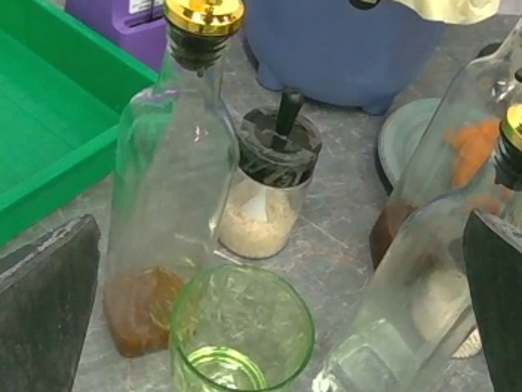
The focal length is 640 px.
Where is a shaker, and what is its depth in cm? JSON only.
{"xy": [278, 137], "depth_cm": 45.4}
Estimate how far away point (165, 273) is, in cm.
36.7
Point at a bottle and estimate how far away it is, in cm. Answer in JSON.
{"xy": [177, 138], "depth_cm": 31.0}
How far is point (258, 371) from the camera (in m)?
0.426
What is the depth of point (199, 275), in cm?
37.5
